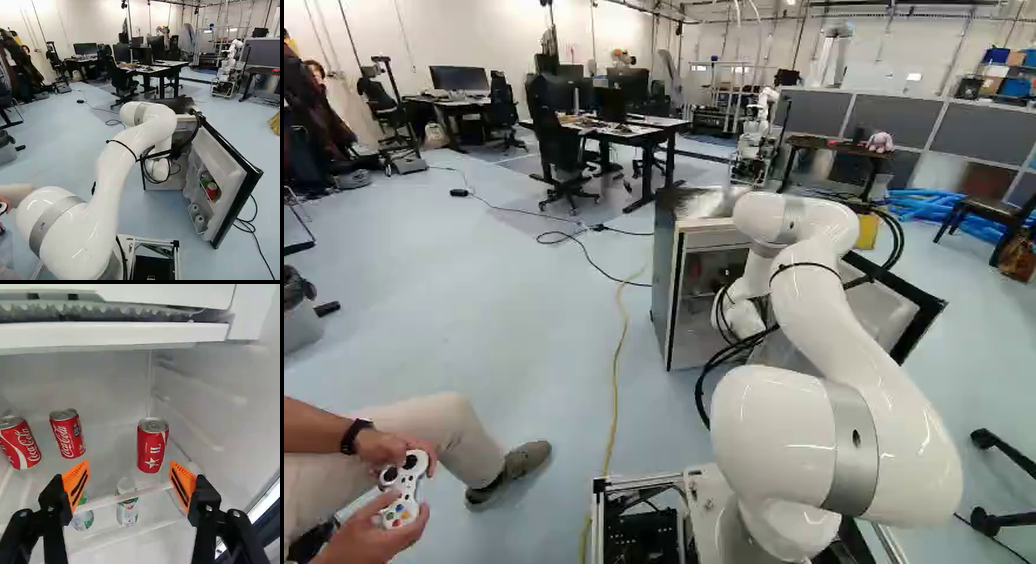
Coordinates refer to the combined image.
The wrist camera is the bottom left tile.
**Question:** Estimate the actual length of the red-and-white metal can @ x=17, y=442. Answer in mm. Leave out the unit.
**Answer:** 112

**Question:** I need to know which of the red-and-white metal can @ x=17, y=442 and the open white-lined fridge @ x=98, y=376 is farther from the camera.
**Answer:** open white-lined fridge

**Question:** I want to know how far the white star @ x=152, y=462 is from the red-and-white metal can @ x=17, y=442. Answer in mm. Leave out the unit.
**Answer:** 258

